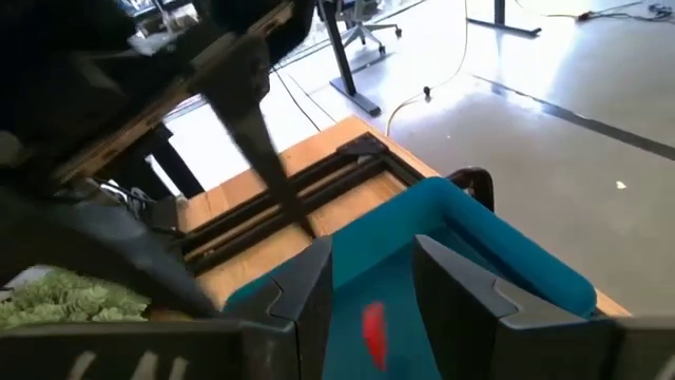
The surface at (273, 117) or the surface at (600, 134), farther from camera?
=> My answer is the surface at (273, 117).
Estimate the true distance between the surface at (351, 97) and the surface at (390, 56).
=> 0.73 metres
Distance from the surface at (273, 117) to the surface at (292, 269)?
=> approx 2.72 metres
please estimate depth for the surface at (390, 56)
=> 2.99 metres from the camera.
